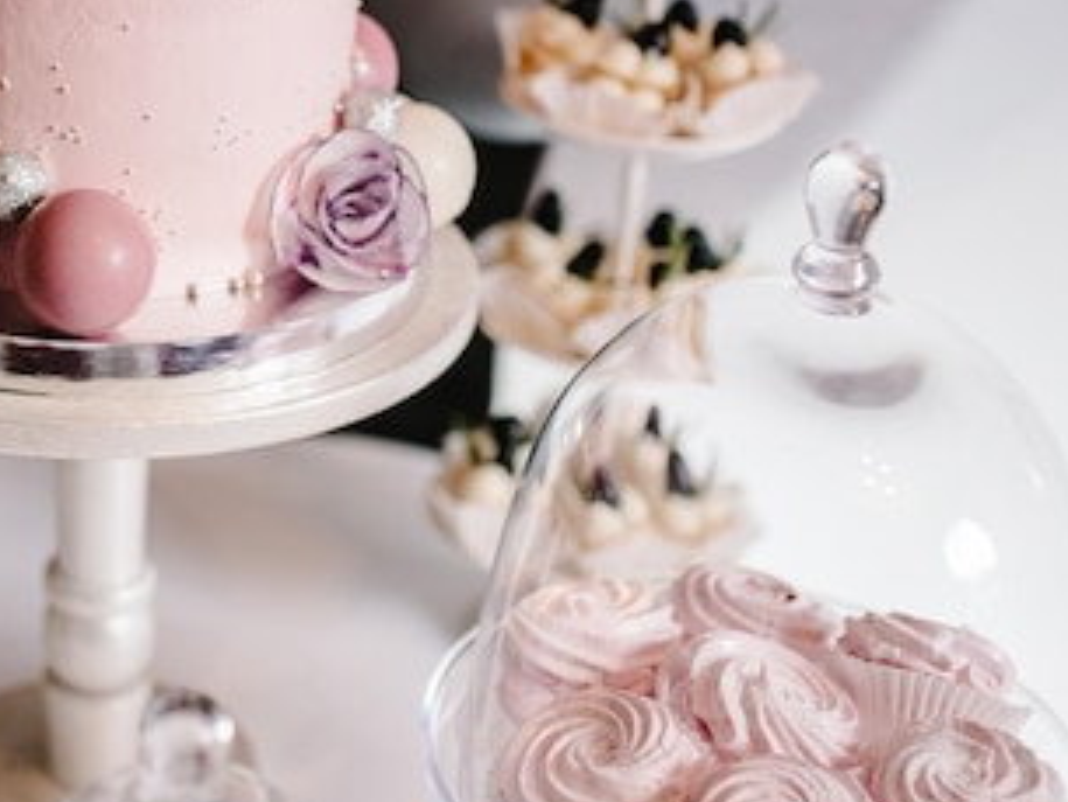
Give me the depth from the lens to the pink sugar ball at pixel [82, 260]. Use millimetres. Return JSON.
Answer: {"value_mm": 949}
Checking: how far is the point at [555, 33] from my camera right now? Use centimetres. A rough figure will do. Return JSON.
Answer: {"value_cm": 114}
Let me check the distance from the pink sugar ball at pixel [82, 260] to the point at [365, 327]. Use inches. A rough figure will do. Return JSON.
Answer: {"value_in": 4}
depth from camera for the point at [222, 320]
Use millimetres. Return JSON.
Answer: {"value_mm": 988}
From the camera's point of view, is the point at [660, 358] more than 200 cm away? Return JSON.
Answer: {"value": false}
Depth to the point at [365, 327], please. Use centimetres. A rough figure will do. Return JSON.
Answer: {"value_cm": 101}
